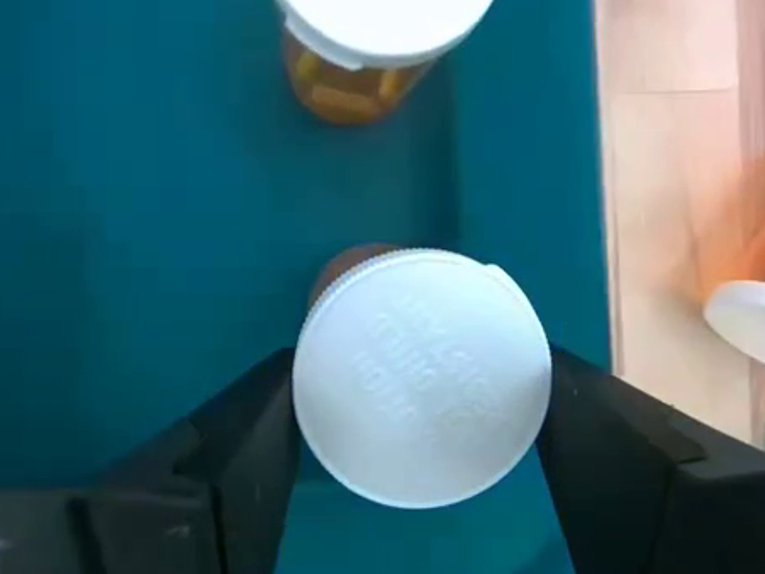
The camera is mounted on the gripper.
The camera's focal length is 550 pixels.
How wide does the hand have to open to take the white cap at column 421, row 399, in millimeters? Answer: 44 mm
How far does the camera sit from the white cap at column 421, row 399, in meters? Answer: 0.094 m
